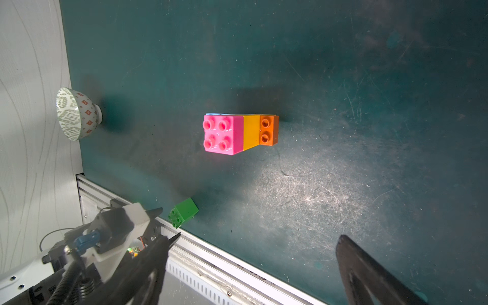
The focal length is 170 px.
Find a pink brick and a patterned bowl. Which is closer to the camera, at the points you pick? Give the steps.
Pink brick: at (222, 127), depth ≈ 15.4 cm
Patterned bowl: at (78, 113), depth ≈ 38.9 cm
Compare the depths: 15.4 < 38.9
Closer to the camera: pink brick
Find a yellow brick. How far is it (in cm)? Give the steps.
Pixel: (251, 120)
Edge pixels: (251, 115), (251, 147)
Apparent span = 147 - 115 = 32 px
Actual span ≈ 3.2 cm
Depth = focal length · actual span / apparent span = 170 · 3.2 / 32 = 17.0 cm
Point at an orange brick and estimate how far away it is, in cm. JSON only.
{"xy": [268, 122], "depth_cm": 19.5}
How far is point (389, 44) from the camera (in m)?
0.18
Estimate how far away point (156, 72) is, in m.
0.34
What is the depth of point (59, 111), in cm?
42.3
